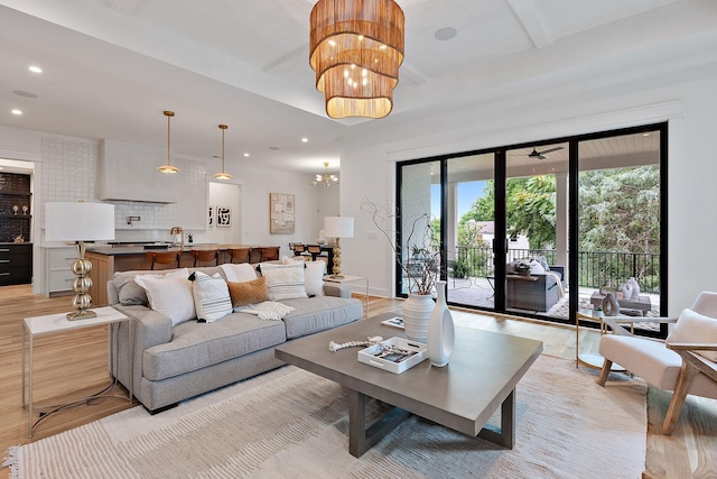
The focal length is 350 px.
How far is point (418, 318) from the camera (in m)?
2.248
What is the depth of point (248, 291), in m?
3.129
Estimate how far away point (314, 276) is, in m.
3.848
